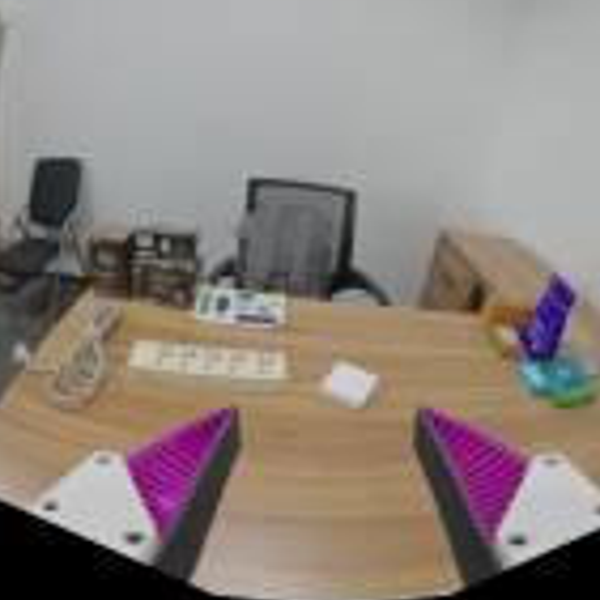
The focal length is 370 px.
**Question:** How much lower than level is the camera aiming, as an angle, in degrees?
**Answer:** 30

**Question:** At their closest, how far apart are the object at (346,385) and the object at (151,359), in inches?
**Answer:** 2.2

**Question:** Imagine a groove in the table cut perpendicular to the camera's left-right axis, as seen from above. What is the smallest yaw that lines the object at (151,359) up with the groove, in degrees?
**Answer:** 81

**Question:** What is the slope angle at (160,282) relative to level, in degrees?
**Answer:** 88

